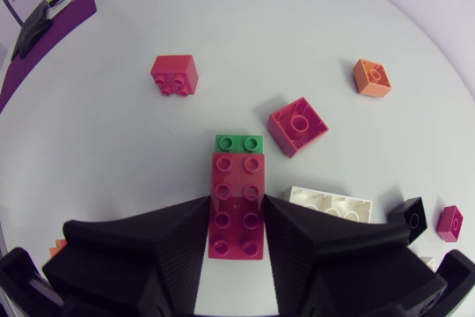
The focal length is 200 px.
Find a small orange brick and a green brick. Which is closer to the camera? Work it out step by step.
Small orange brick: pixel (369, 74), depth ≈ 15.7 cm
Green brick: pixel (230, 143), depth ≈ 13.2 cm
Comparison: 13.2 < 15.7
Closer to the camera: green brick
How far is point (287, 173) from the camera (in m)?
0.146
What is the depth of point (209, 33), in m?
0.194
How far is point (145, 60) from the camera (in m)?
0.183
